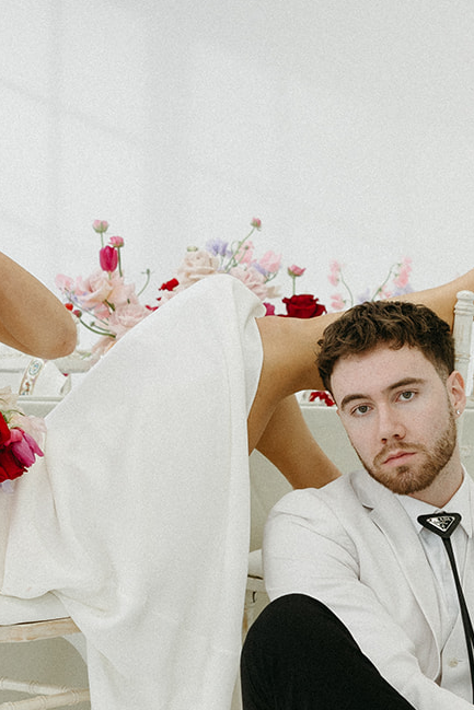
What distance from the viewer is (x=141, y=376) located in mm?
1766

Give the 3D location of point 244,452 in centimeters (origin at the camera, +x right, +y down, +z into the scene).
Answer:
(1, 14, 175)

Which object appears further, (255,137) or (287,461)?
(255,137)

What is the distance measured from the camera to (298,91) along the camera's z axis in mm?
4396

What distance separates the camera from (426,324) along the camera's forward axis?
171 cm

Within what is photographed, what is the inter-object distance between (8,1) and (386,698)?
3.75 meters

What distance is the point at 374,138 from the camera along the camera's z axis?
434cm

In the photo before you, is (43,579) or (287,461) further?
(287,461)

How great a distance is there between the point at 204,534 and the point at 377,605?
0.29 m

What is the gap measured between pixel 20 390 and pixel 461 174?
2.07 m

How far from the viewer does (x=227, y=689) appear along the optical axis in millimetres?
1687

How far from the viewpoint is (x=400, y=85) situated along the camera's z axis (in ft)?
14.2

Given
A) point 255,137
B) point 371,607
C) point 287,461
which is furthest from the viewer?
point 255,137

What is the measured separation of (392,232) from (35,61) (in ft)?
4.76

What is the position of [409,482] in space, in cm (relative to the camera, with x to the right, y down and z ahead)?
(22, 17, 166)

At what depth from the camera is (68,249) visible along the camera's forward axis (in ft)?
14.8

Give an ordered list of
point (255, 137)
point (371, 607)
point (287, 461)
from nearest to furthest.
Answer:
point (371, 607) < point (287, 461) < point (255, 137)

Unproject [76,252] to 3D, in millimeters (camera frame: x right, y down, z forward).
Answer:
(-581, -372, 4492)

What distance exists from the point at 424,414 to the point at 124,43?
3.15 m

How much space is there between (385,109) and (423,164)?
0.76ft

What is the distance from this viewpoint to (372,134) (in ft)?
14.3

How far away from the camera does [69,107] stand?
14.9ft

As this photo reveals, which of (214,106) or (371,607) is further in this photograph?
(214,106)
